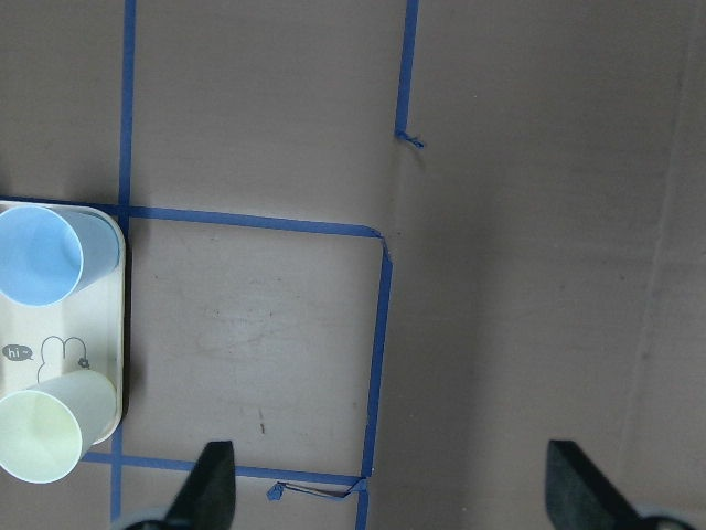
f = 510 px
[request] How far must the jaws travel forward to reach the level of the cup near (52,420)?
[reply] Approximately 292mm.
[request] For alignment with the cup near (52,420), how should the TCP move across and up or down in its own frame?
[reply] Left 292mm, down 116mm.
